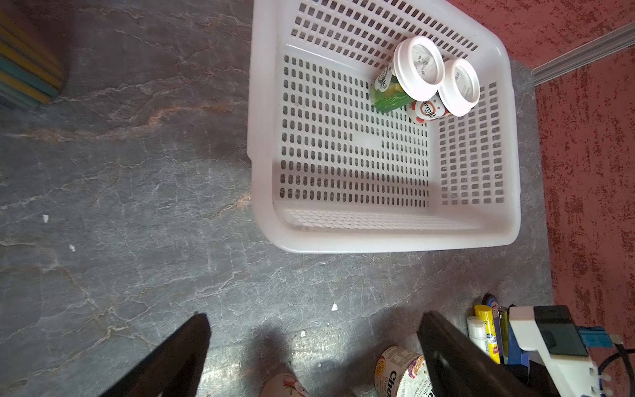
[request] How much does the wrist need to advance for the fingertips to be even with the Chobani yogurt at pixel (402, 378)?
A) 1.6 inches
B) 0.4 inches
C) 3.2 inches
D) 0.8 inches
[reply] C
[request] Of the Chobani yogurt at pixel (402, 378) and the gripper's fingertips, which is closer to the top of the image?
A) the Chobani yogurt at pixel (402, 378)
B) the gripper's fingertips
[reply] B
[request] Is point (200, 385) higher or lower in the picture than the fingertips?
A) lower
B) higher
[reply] A
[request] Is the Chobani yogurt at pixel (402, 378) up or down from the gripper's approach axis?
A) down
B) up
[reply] A
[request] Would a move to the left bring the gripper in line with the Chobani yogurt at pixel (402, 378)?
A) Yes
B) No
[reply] B
